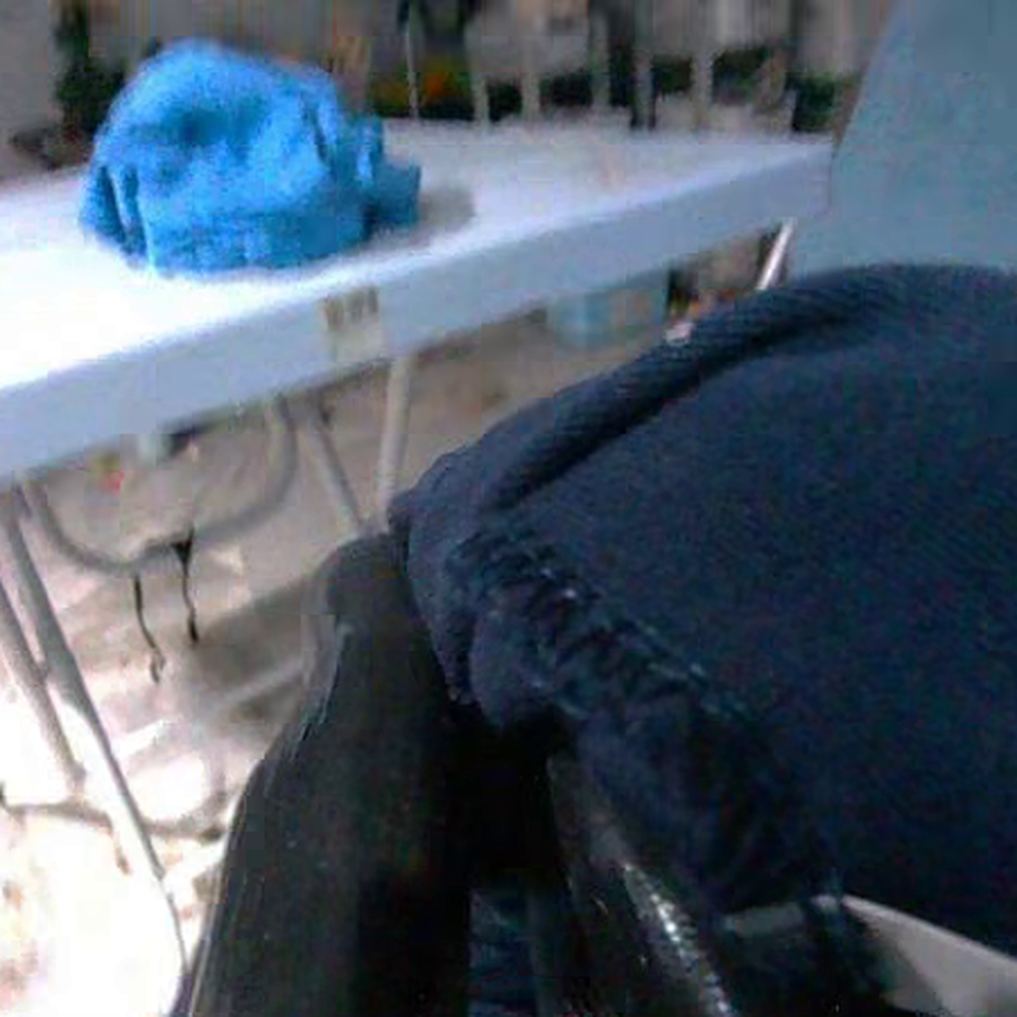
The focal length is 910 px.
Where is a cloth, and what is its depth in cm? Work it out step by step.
Position in the image: (231, 159)
Edges: (93, 157), (383, 157)
Span in the image = 383 - 93 = 290 px
True span ≈ 16.3 cm
Distance from the camera = focal length × true span / span in the image = 910 × 16.3 / 290 = 51.1 cm
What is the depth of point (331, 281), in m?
0.447
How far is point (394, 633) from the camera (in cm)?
6.8
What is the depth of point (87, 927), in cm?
94.6
